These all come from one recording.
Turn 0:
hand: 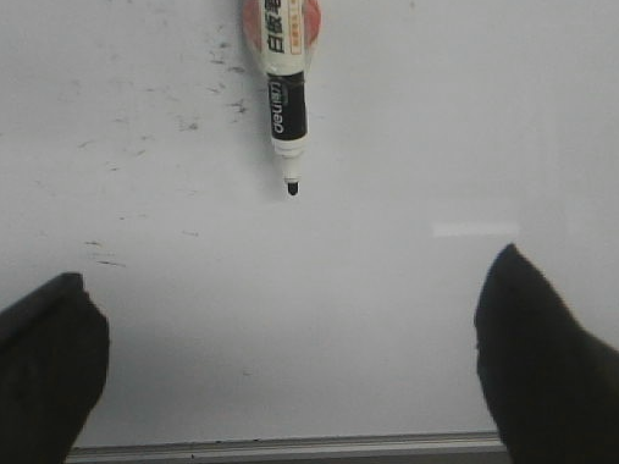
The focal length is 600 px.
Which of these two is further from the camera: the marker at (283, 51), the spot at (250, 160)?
the spot at (250, 160)
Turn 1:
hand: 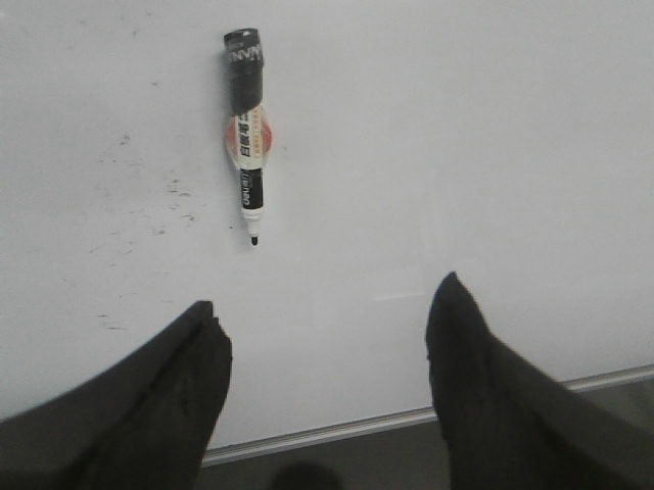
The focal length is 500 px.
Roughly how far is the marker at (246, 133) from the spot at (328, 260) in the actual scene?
123 millimetres
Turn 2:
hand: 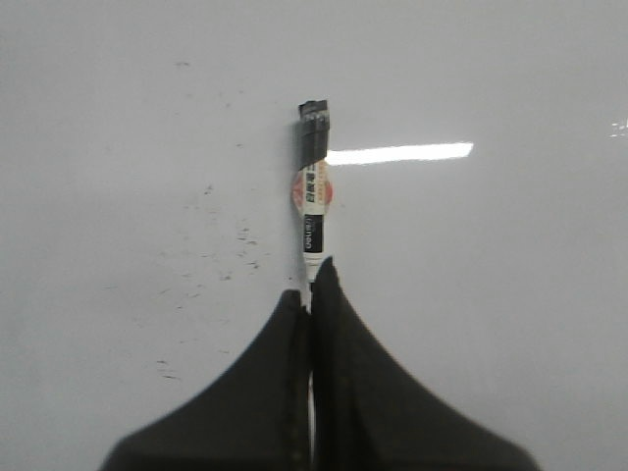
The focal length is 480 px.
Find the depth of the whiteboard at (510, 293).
377 millimetres
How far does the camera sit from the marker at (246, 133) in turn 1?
307 millimetres
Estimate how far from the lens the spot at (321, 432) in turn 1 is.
451 millimetres
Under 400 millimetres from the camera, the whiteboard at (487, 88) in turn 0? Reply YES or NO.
YES
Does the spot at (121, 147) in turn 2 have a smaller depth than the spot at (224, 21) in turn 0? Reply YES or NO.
NO
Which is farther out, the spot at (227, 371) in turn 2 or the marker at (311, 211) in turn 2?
the marker at (311, 211) in turn 2
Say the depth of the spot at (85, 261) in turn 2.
361 millimetres
